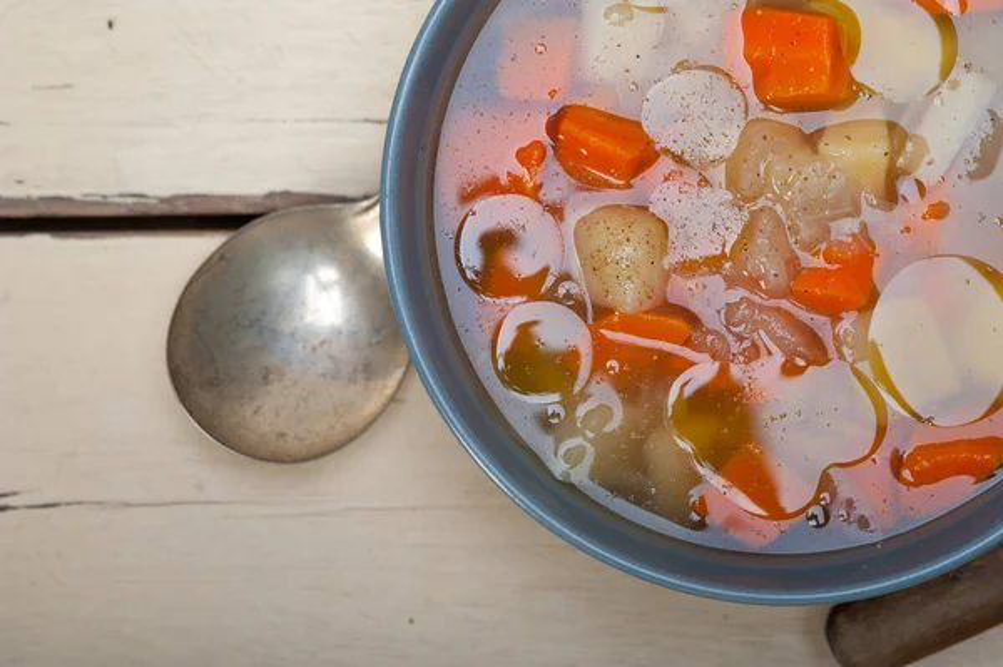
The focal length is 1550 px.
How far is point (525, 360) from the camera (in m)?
0.292
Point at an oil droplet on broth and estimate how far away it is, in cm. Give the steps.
Location: (774, 430)
Edges: (674, 430), (885, 428)
Size in the image = √((885 - 674)² + (430 - 428)²) = 211 px
True size ≈ 3.9 cm
Distance from the camera = focal length × true size / size in the image = 1550 × 3.9 / 211 = 28.6 cm
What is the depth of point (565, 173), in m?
0.288
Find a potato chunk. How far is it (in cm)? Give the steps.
Location: (624, 258)
Edges: (609, 206), (639, 311)
Size in the image = √((639 - 609)² + (311 - 206)²) = 109 px
True size ≈ 2.0 cm
Distance from the camera = focal length × true size / size in the image = 1550 × 2.0 / 109 = 28.4 cm
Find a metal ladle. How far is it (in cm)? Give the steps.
Location: (288, 333)
Edges: (234, 450), (358, 203)
Size in the image = √((358 - 234)² + (450 - 203)²) = 276 px
True size ≈ 5.8 cm
Distance from the camera = focal length × true size / size in the image = 1550 × 5.8 / 276 = 32.6 cm
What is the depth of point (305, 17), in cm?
33.0
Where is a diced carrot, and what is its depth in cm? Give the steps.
Location: (600, 146)
Edges: (547, 126), (651, 166)
Size in the image = √((651 - 547)² + (166 - 126)²) = 111 px
True size ≈ 2.0 cm
Distance from the camera = focal length × true size / size in the image = 1550 × 2.0 / 111 = 27.9 cm
